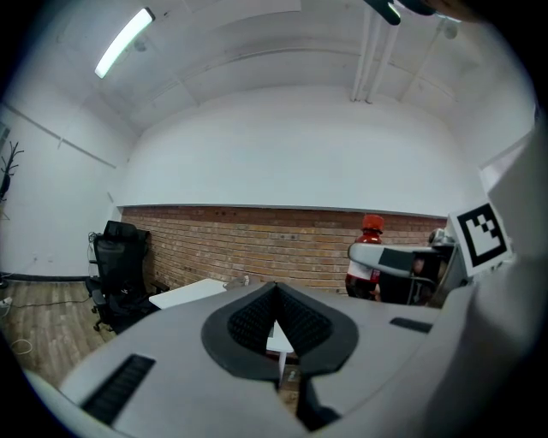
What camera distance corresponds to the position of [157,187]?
4.107 ft

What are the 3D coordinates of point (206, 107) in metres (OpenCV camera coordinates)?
(-0.980, -1.626, 1.403)

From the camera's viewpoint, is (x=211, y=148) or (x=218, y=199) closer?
(x=218, y=199)

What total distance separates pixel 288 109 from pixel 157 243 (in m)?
2.204

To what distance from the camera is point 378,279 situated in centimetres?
12.8

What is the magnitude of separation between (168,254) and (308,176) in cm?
168.1

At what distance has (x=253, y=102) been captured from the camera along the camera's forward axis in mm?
1247

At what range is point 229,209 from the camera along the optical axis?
3.873 feet

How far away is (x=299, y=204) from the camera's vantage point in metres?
0.938

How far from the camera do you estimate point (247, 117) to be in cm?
119.8

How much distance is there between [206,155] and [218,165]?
0.243 metres

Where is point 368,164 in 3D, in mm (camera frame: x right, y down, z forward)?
(790, -455, 896)

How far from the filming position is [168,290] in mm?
884

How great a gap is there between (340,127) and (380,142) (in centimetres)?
40.9

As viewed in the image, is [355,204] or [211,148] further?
[211,148]

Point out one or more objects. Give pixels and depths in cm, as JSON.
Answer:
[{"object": "bottle", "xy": [361, 271], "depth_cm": 13.8}]

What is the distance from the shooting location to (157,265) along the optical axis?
1.219 metres

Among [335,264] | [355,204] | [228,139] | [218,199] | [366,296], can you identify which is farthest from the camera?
[228,139]
